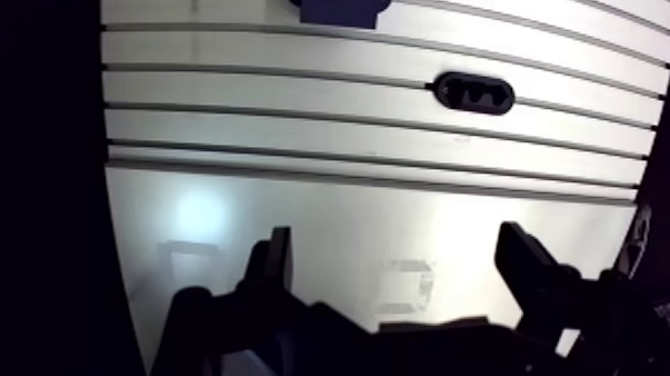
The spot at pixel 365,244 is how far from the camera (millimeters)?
About 571mm.
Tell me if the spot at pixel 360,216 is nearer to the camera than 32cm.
No.
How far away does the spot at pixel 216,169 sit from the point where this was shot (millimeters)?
About 520mm.
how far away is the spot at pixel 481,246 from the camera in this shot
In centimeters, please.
About 58cm.
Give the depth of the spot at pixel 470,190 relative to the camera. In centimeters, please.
About 55cm.
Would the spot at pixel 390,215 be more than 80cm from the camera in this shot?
No.
